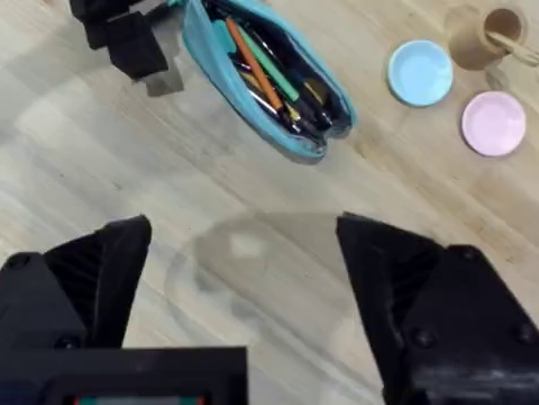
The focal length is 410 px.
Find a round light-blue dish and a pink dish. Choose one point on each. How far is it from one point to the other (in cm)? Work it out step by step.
Round light-blue dish: at (420, 73), depth ≈ 49.9 cm
Pink dish: at (493, 122), depth ≈ 50.5 cm
Gap in the image plane ≈ 10.9 cm
Depth gap = 50.5 − 49.9 = 0.6 cm
Distance = √(gap in the image plane² + depth gap²) = √(10.9² + 0.6²) = 10.9 cm
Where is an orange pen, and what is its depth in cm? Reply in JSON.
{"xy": [253, 62], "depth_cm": 45.7}
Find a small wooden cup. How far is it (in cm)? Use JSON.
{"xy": [489, 33], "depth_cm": 46.8}
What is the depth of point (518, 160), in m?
0.513
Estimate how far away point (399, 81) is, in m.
0.496
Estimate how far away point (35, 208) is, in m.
0.489
